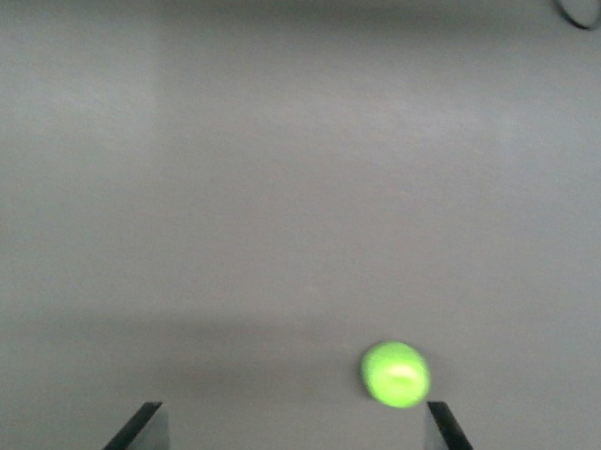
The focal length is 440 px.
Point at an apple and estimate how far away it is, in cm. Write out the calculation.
Location: (395, 372)
Endpoints: (361, 374), (429, 374)
Size in pixels = 429 - 361 = 68 px
Physical size ~ 8.0 cm
Distance = focal length * physical size / size in pixels = 440 * 8.0 / 68 = 51.8 cm
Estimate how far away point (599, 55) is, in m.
0.509
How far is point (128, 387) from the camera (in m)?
0.574
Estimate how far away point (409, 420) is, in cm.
57.8
